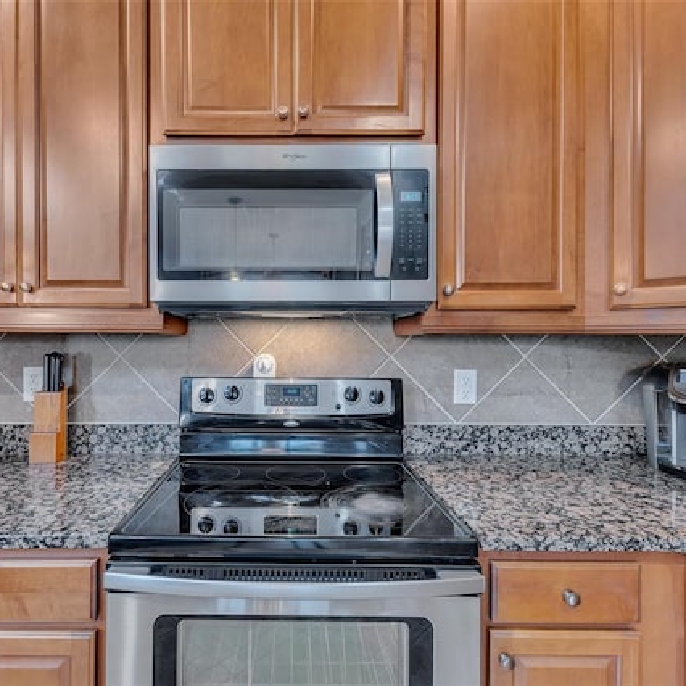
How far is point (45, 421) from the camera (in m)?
1.685
